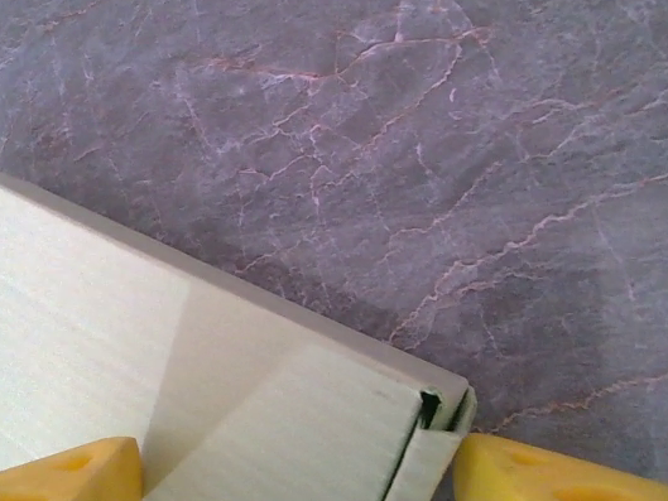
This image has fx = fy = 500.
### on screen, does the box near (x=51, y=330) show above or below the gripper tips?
Above.

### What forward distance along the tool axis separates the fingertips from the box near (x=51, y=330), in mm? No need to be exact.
23 mm.

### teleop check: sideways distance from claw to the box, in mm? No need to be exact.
Left: 54 mm.

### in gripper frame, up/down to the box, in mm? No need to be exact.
Up: 14 mm.

